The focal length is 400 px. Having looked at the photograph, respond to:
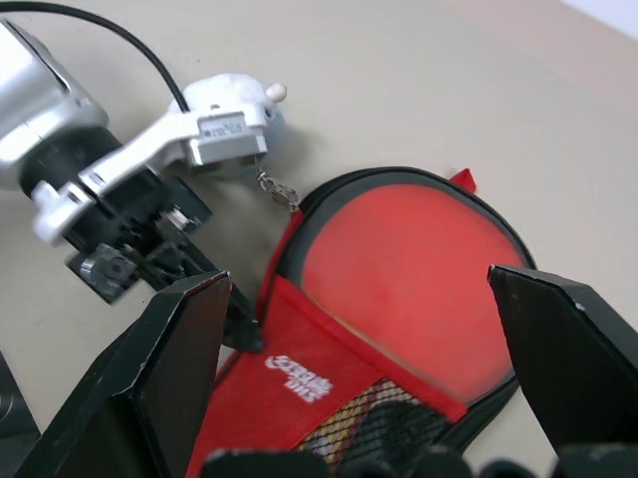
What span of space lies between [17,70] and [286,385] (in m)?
0.194

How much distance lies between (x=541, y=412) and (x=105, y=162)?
0.610 ft

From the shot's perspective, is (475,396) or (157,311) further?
(475,396)

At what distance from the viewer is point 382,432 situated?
0.690ft

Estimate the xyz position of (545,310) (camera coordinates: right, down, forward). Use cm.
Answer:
(4.7, 1.4, 7.8)

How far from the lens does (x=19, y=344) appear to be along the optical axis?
211mm

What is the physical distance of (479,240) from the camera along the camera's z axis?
0.948 feet

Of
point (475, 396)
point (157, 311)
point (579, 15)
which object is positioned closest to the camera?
point (157, 311)

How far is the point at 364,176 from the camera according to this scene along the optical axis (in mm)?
303

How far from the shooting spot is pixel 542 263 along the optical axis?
0.969ft

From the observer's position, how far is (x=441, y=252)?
0.918 feet

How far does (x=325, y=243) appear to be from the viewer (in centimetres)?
26.6

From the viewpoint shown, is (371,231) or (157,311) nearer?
(157,311)

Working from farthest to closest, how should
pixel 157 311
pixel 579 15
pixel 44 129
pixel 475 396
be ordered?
1. pixel 579 15
2. pixel 475 396
3. pixel 44 129
4. pixel 157 311

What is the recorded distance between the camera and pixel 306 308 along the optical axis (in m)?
0.236

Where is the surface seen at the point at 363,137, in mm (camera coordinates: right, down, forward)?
(42, -85, 333)

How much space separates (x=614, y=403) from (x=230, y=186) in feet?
0.831

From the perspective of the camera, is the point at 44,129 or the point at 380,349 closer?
the point at 44,129

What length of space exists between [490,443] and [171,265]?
0.665 feet

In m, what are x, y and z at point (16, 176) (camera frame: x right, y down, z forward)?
(-0.137, -0.028, 0.180)

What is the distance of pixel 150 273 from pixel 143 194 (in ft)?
0.122

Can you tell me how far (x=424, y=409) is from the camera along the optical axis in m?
0.220

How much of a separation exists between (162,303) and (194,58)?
33.1 cm
